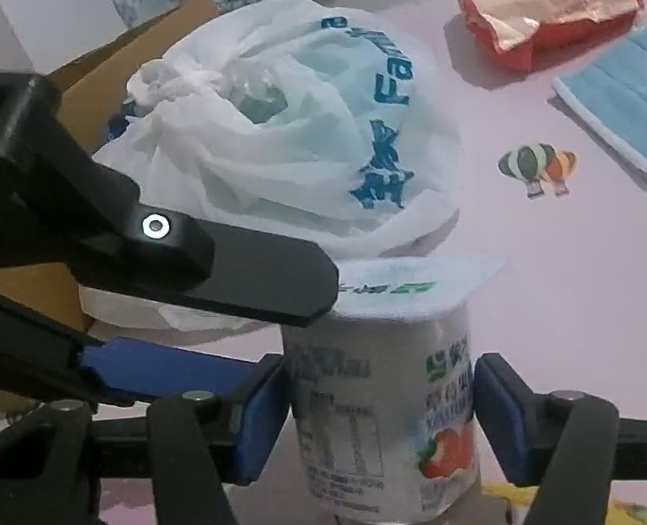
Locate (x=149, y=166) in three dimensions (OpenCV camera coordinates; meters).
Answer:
(-0.089, -0.048, 0.293)

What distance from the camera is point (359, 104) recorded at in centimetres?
26.2

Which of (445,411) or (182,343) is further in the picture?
(182,343)

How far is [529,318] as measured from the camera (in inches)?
8.33

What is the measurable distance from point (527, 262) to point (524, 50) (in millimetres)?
186

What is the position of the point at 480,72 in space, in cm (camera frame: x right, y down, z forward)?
(11.1, -13.5, 40.1)

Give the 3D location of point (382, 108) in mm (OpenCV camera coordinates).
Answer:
(26, -70, 266)

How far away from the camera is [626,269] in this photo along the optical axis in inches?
8.01

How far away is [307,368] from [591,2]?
0.340 metres

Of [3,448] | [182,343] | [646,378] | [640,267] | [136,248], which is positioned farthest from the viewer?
[182,343]

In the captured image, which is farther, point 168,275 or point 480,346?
point 480,346

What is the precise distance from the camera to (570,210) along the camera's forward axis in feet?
0.805

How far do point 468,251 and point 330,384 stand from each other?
6.02 inches

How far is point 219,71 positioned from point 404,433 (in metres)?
0.236

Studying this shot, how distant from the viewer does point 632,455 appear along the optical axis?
0.267 ft

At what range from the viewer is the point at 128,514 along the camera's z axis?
8.85 inches

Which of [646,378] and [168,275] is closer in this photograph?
[168,275]

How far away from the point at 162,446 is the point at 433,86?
251 millimetres

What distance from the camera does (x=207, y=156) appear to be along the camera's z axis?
265mm

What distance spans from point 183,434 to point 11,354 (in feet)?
0.360

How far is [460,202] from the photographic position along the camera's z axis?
28.8 cm

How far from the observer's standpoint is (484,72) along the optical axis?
39.9cm

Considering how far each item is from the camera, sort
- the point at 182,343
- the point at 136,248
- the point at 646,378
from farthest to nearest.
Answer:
1. the point at 182,343
2. the point at 646,378
3. the point at 136,248
